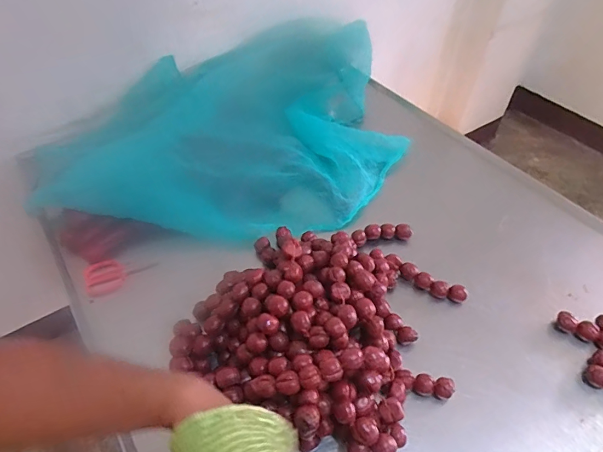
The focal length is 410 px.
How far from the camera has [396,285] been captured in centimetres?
87.8

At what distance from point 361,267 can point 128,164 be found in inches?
23.65

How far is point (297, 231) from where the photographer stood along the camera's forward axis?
0.957 metres

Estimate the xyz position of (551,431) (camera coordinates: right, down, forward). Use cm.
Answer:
(40.9, 33.7, 68.1)

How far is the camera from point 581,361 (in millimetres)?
763

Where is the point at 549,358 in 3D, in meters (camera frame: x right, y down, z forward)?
(0.461, 0.246, 0.776)

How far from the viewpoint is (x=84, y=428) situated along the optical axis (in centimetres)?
39.9

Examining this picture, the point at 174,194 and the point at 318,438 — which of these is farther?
the point at 174,194

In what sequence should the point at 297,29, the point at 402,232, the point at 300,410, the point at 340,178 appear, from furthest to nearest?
the point at 297,29 > the point at 340,178 > the point at 402,232 > the point at 300,410

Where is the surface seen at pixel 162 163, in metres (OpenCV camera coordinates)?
(-0.333, -0.151, 0.993)

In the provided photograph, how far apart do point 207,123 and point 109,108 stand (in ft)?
0.997

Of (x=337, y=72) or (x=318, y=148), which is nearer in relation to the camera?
(x=318, y=148)

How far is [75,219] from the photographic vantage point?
894 millimetres

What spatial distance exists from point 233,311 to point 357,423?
26.7 cm

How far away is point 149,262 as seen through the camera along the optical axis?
889 mm

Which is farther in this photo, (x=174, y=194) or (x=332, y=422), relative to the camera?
(x=174, y=194)

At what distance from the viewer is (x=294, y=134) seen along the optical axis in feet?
3.490

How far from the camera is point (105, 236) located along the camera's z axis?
0.895 meters

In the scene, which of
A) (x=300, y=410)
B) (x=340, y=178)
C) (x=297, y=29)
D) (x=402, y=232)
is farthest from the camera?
(x=297, y=29)

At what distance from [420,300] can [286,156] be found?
0.457 meters

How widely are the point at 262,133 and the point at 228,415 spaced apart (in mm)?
789

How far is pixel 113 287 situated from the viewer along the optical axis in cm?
85.6

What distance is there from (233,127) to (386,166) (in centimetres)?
40.7
